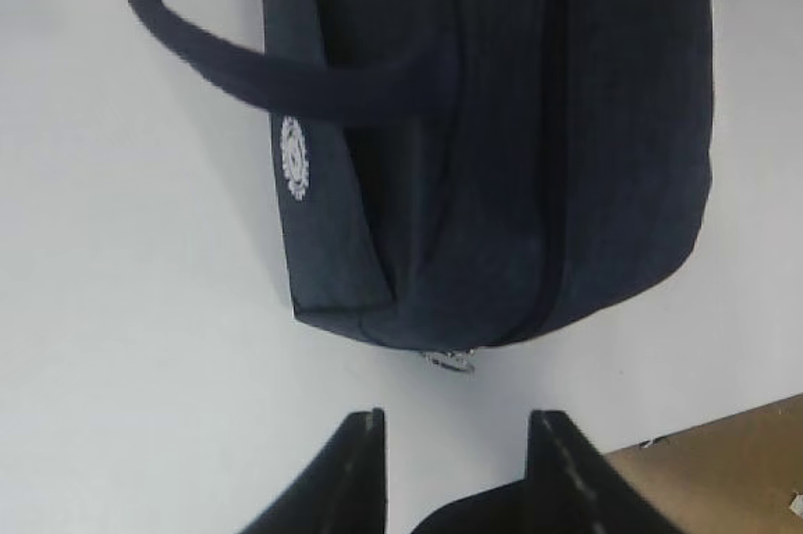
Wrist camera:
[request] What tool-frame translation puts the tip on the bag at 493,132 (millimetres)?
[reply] right: 10 millimeters; up: 43 millimeters; forward: 91 millimeters
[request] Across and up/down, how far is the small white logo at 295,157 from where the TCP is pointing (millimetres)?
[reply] left: 71 millimeters; up: 13 millimeters
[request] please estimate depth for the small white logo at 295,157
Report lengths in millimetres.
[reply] approximately 310 millimeters
